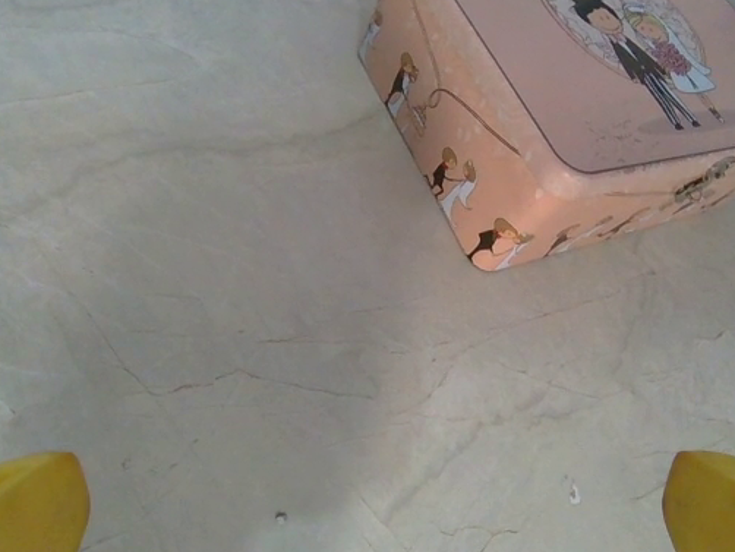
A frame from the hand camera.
Is the point at 696,262 further away from the camera than the point at 295,215?
Yes.

Which of these is closer to the viewer: the point at 507,337 or the point at 650,246? Answer in a sentence.
The point at 507,337 is nearer the lens.

What distance separates the point at 328,180 from the camera? Tell me briefly.
Roughly 12.0 inches.

Need depth of the point at 617,276 from the camera. Tell me briefly.
Around 13.5 inches.

Please tell me the depth of the point at 541,133 as seen from the camera. Answer in a sentence.
The camera is 9.7 inches from the point at 541,133.

how far between the point at 617,276 and the point at 295,215
Answer in a sentence.
My estimate is 7.7 inches.

Please estimate how far the point at 696,262 lies from the point at 328,180. Tell me briefly.
Straight line: 9.9 inches.

